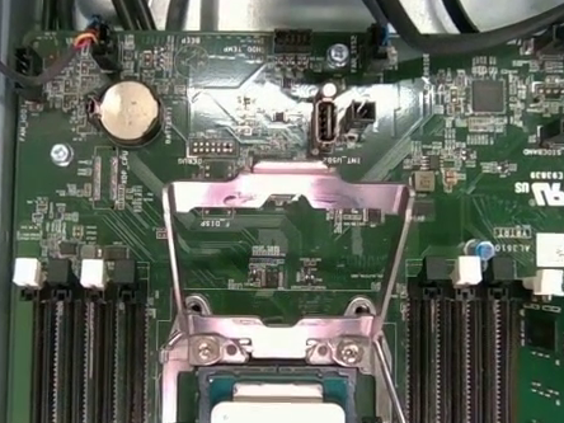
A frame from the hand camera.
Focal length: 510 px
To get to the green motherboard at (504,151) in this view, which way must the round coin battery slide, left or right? right
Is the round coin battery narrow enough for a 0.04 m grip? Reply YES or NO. YES
